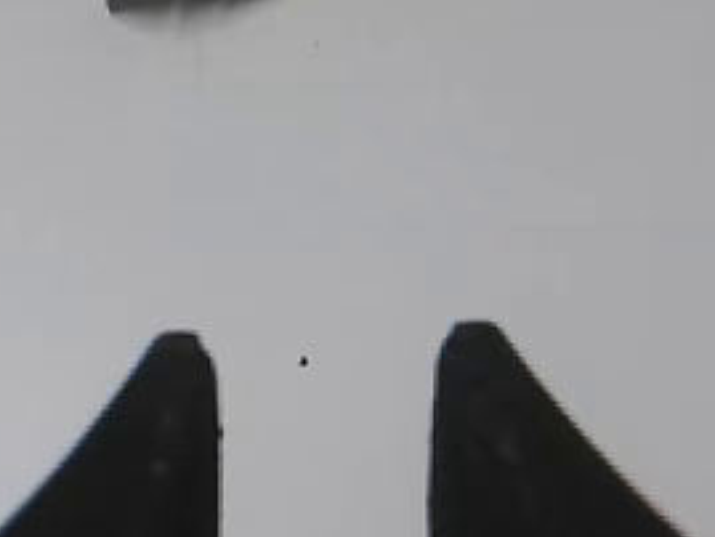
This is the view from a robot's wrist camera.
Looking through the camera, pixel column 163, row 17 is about 43.5 centimetres away.
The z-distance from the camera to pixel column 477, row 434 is 9.9 centimetres.
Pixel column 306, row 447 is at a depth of 35.3 centimetres.
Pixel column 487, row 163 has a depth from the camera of 40.5 centimetres.
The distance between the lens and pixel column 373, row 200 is 39.6 centimetres.
